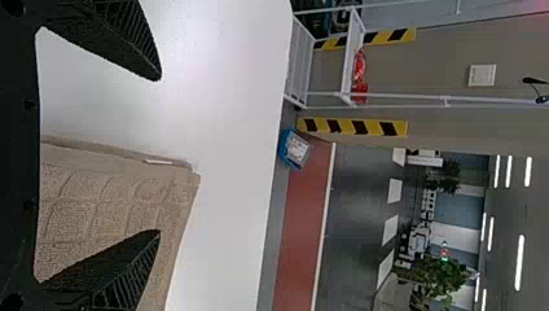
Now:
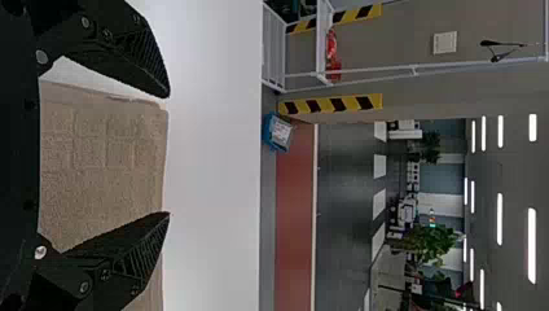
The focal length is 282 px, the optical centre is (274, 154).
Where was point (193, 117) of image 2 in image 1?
[196, 155]
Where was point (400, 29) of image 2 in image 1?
[435, 56]
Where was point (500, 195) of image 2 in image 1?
[522, 236]
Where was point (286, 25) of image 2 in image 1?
[315, 40]
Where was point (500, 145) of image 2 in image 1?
[526, 184]
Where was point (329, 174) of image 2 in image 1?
[342, 195]
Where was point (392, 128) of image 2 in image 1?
[412, 153]
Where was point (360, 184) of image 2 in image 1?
[373, 208]
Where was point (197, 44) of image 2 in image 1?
[211, 68]
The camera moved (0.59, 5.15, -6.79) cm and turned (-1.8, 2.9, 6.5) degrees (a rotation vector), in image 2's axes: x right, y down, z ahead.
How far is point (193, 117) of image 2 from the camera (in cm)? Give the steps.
Same point in image 1: (196, 155)
Lens distortion: small
With the camera's turn undone = (196, 155) rotated by (1.8, -2.9, -6.5) degrees = (181, 156)
Disparity in y = 156 - 117 = 39 px
Pixels from centre = 156 - 154 = 2 px
Depth = (focal length × move down - pixels from centre × move ahead) / disparity = (282 × 5.15 - 2 × (-6.79)) / 39 = (1452.3 - (-13.58)) / 39 = 1465.88 / 39 = 37.6 cm
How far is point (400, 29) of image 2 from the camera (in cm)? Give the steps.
Same point in image 1: (435, 56)
Lens distortion: small
With the camera's turn undone = (435, 56) rotated by (1.8, -2.9, -6.5) degrees = (406, 32)
Disparity in x = 406 - 400 = 6 px, too small to triangulate
Estimated depth ≈ 181.6 cm
